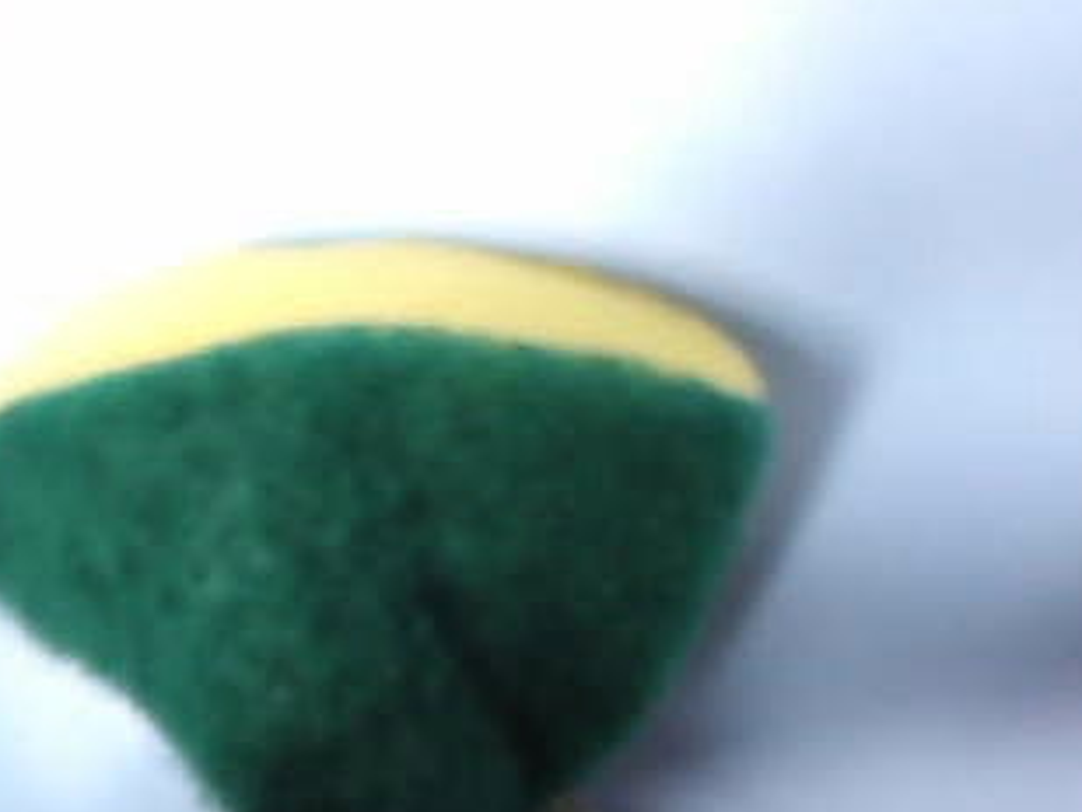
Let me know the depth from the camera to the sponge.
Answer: 11.7 centimeters
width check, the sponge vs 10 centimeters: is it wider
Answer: no
